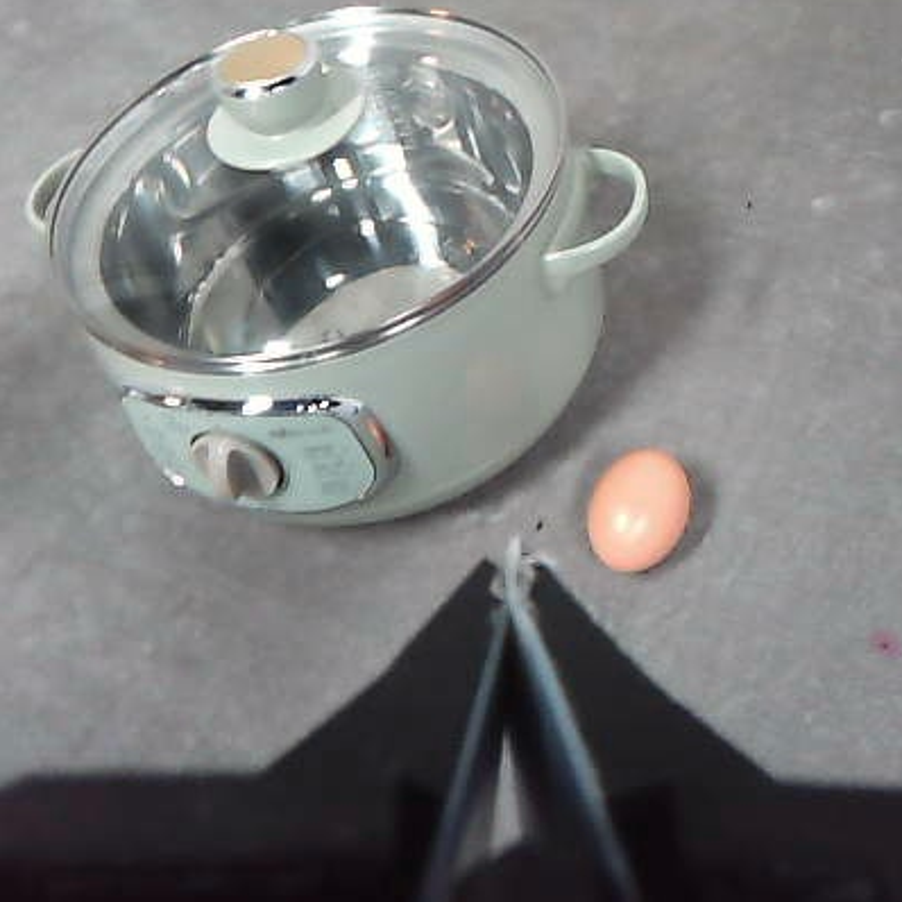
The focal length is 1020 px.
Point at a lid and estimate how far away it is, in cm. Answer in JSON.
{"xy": [334, 227], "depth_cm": 54.6}
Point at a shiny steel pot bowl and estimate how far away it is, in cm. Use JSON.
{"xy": [329, 273], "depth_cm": 56.0}
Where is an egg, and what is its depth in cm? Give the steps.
Position in the image: (642, 495)
Edges: (639, 449), (639, 569)
Apparent size = 569 - 449 = 120 px
Actual size: about 5.3 cm
Depth = focal length * actual size / apparent size = 1020 * 5.3 / 120 = 45.0 cm
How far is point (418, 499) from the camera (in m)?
0.459
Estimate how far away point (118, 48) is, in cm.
81.4
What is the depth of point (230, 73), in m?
0.419
